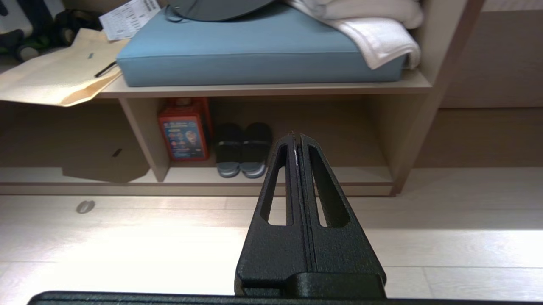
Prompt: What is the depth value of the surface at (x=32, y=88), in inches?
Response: 27.6 inches

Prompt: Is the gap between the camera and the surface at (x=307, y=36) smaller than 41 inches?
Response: yes

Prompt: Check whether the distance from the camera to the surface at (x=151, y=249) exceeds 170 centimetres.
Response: no

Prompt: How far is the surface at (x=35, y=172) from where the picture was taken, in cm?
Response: 100.4 centimetres

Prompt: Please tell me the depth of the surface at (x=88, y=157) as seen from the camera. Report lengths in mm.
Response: 1049 millimetres

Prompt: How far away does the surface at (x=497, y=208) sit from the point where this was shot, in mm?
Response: 908 millimetres

